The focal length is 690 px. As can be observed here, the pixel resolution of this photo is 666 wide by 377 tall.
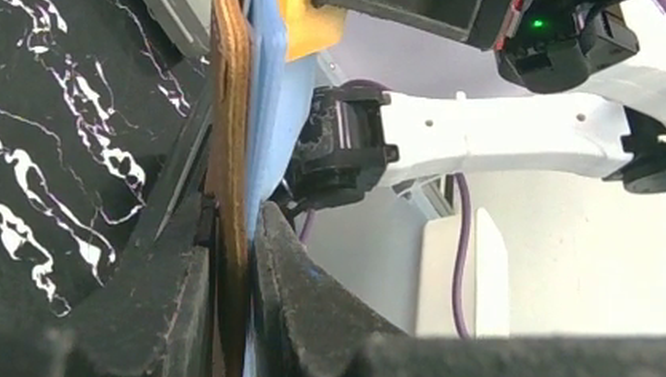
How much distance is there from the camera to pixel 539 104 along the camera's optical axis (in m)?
0.56

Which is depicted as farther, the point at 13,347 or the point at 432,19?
the point at 432,19

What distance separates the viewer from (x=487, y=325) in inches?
33.57

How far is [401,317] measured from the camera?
851 mm

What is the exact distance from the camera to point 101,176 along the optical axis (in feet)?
1.56

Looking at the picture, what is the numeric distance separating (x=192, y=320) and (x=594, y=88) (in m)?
0.40

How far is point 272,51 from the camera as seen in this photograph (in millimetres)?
108

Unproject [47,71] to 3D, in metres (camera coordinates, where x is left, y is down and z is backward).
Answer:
(0.198, -0.081, -0.454)

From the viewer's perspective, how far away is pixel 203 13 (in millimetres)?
562

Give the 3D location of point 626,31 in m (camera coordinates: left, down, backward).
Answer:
(-0.153, -0.083, -0.378)

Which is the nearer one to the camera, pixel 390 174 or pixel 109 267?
pixel 109 267

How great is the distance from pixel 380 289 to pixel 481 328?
12.1cm

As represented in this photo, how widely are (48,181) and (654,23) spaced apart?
1.259 ft

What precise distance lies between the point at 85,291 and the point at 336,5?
326mm

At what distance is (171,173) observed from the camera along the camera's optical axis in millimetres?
545

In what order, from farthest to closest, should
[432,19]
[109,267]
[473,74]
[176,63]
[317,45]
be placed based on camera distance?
[473,74] > [176,63] > [109,267] > [432,19] > [317,45]

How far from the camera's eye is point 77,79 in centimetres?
47.7

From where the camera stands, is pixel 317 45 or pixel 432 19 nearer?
pixel 317 45

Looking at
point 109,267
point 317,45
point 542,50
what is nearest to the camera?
point 317,45

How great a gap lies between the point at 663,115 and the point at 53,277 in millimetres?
416

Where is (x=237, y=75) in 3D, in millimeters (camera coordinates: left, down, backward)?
(15, -18, -108)

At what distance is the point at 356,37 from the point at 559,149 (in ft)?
1.17

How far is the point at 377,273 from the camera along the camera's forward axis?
0.82 metres
